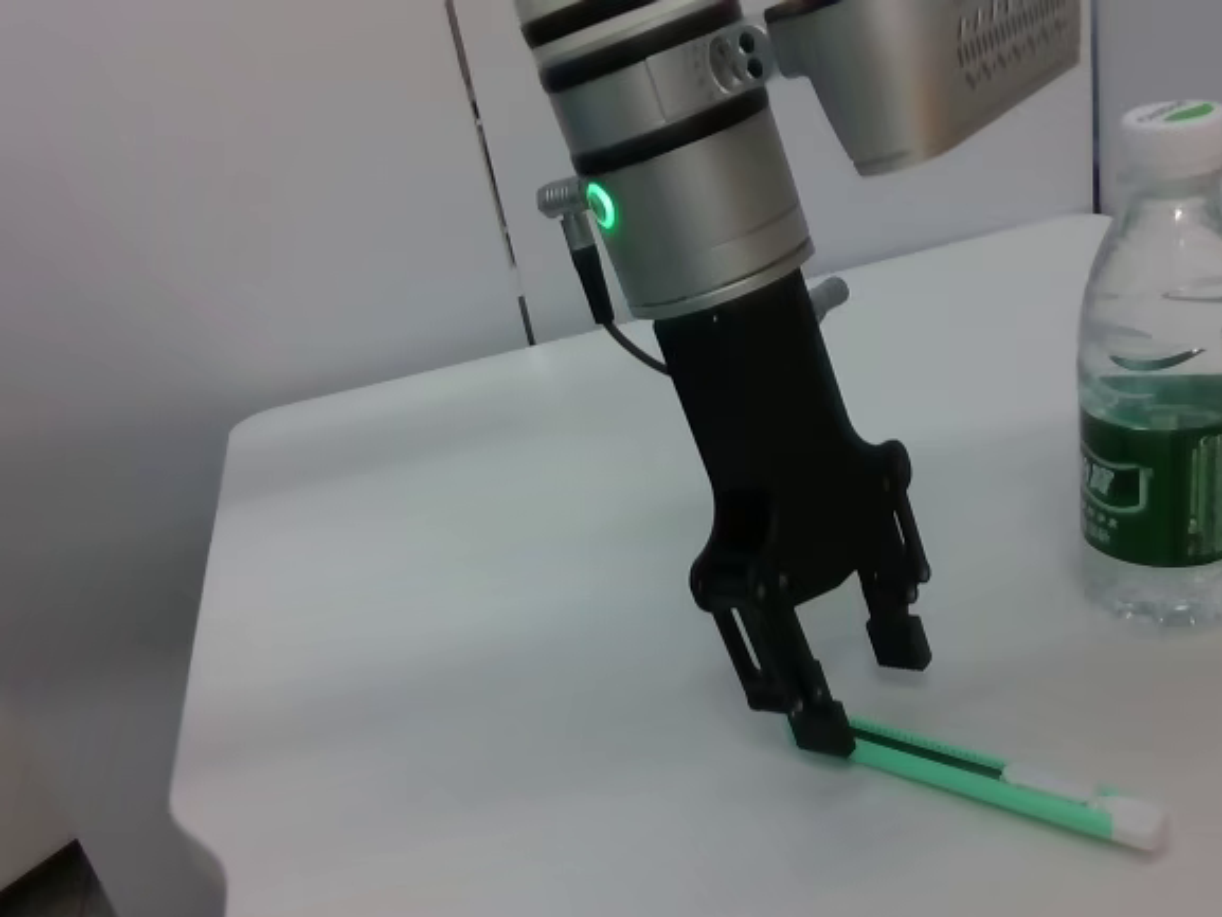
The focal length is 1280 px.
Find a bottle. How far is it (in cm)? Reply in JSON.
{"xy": [1165, 382], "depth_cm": 42.0}
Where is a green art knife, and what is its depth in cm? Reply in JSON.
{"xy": [985, 774], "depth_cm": 40.3}
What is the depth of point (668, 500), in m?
0.62
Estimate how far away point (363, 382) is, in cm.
84.1
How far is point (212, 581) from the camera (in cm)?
62.2
